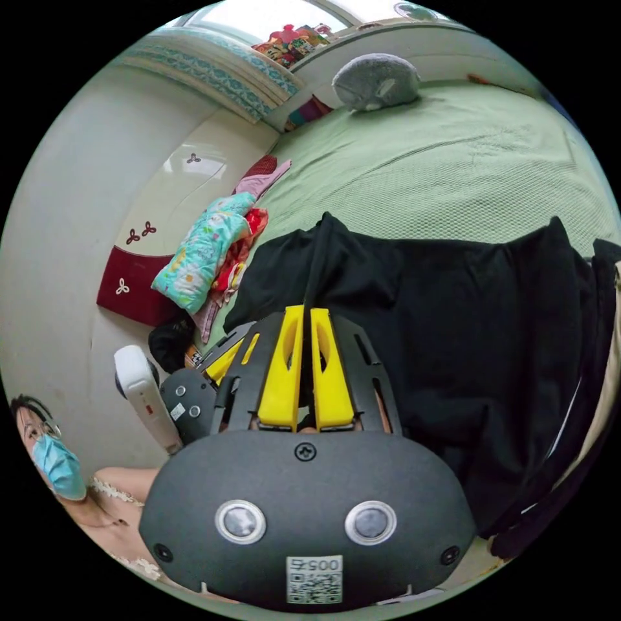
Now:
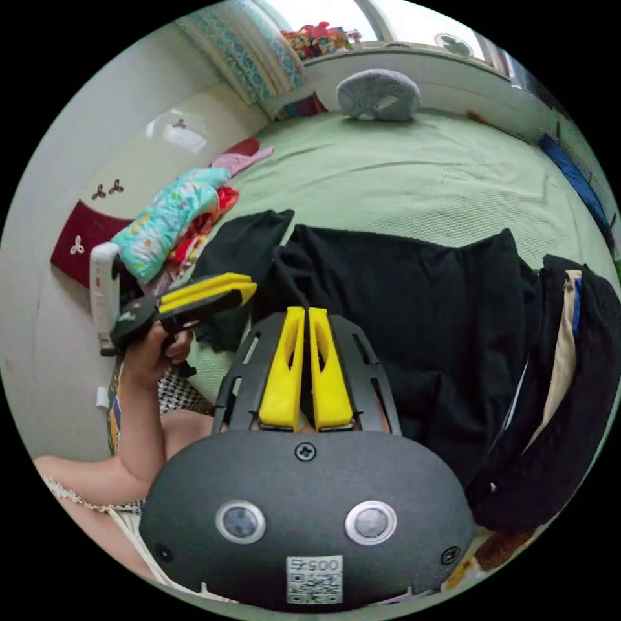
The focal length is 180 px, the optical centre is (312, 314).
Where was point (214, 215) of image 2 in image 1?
[248, 240]
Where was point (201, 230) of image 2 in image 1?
[238, 257]
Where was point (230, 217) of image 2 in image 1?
[263, 240]
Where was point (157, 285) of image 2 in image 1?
[205, 314]
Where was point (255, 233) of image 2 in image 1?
[288, 256]
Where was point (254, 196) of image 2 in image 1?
[282, 215]
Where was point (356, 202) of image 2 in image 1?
[386, 205]
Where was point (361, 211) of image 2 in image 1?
[393, 215]
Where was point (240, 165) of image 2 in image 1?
[263, 184]
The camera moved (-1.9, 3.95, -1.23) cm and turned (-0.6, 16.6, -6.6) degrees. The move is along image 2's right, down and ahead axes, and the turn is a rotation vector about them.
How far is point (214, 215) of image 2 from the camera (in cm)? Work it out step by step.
In image 1: (248, 240)
Lens distortion: too large to triangulate
Estimated depth ≈ 55.5 cm
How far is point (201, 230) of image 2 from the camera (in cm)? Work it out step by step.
In image 1: (238, 257)
Lens distortion: too large to triangulate
Estimated depth ≈ 55.5 cm
